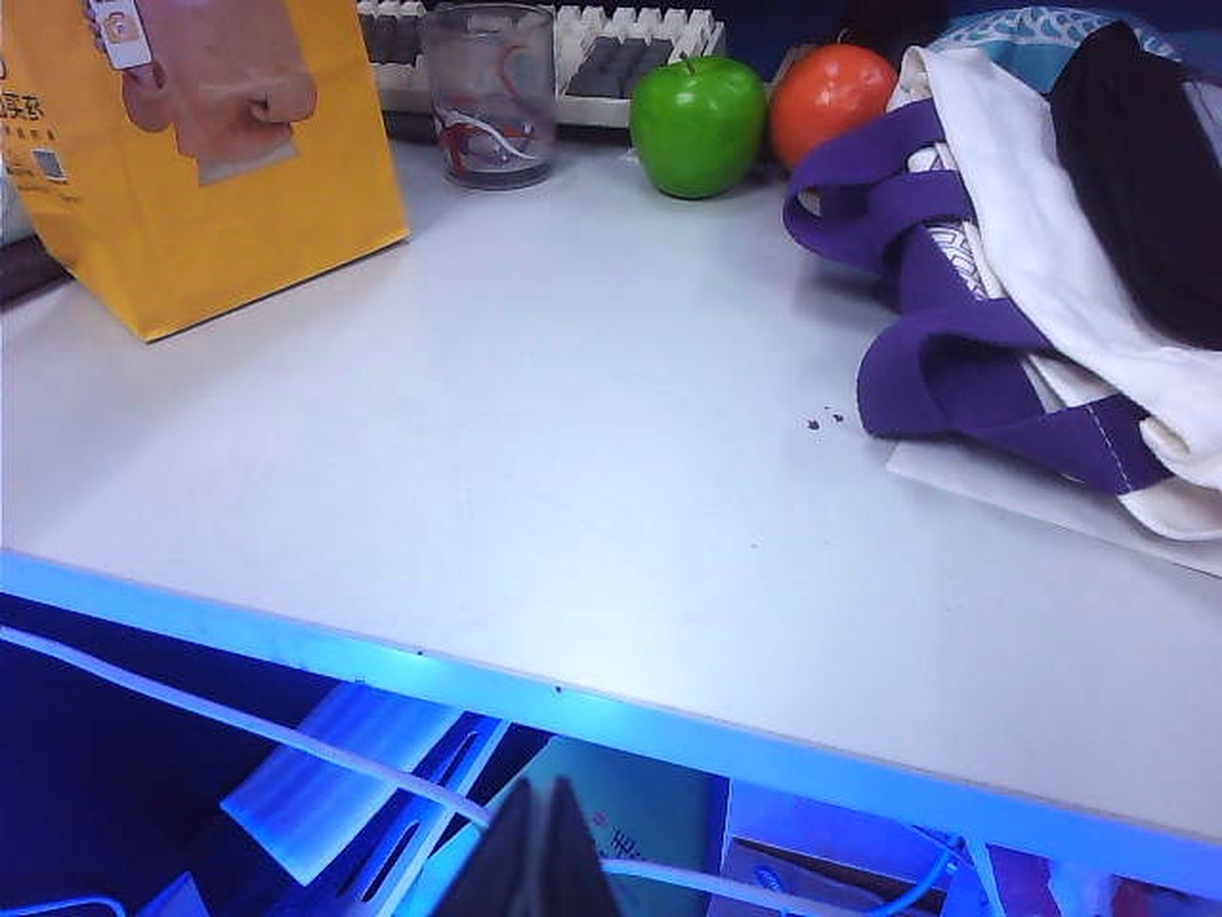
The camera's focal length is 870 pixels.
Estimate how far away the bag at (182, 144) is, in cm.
39.5
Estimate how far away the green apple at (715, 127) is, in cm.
51.1
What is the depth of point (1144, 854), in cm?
22.0
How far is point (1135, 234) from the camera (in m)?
0.358
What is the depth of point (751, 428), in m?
0.351
